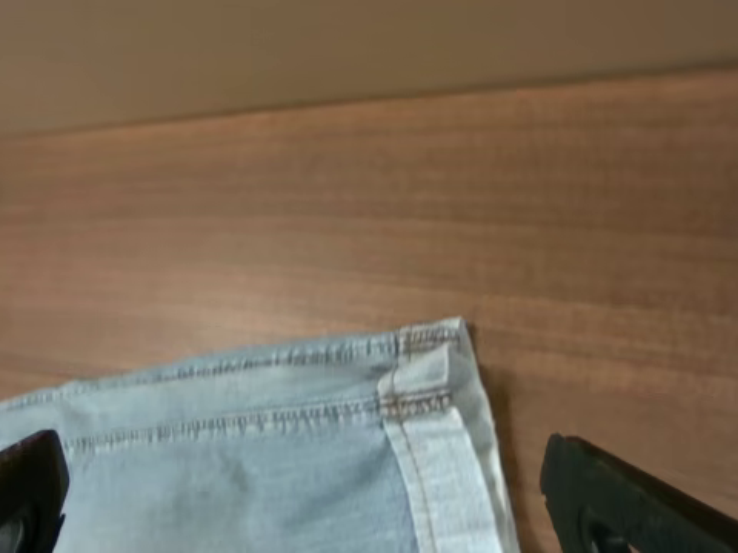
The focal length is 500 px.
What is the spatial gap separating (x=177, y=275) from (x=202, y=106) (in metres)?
0.15

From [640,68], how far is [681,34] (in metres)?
0.03

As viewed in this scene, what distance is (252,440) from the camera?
28.1 cm

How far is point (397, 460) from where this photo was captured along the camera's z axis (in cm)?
25.2

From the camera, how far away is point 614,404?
23.4 centimetres

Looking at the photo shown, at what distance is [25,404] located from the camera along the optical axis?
0.35 meters

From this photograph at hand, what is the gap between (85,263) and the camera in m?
0.40

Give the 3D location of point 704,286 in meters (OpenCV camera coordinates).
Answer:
(0.151, 0.005, 0.242)

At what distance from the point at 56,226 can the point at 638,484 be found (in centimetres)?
48.9

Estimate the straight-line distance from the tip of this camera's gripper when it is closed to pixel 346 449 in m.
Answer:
0.18

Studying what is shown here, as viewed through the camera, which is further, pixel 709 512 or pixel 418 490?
pixel 418 490

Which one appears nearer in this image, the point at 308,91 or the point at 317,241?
the point at 317,241

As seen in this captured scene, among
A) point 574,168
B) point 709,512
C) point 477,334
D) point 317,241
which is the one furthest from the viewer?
point 317,241

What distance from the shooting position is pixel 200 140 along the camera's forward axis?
0.41 metres

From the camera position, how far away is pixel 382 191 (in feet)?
1.06

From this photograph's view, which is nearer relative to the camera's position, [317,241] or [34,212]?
[317,241]

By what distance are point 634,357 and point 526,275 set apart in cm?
6.2

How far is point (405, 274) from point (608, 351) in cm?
10.9

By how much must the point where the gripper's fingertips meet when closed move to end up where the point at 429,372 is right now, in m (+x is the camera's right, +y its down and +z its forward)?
(0.041, 0.016, 0.171)

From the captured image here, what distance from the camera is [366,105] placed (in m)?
0.36

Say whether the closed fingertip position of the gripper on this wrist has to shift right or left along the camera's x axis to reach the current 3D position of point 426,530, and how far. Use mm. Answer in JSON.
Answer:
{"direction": "right", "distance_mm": 37}

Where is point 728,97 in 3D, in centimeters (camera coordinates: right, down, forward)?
(18.3, -9.2, 27.6)

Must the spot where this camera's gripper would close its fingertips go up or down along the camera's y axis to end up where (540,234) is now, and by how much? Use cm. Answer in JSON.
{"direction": "up", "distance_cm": 5.7}

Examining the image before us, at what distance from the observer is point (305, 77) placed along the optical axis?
0.34m

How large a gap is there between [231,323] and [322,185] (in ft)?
0.37

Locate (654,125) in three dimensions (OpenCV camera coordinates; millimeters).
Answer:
(151, -81, 282)

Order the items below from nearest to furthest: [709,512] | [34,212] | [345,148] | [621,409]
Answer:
[709,512]
[621,409]
[345,148]
[34,212]
